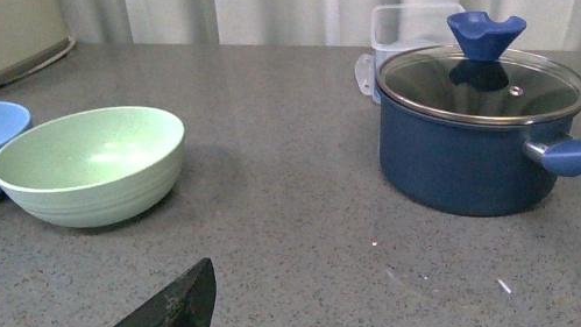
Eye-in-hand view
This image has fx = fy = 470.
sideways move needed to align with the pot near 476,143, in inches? Right 3.0 inches
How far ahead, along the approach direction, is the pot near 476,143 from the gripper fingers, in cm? 22.1 centimetres
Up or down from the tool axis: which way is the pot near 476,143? Down
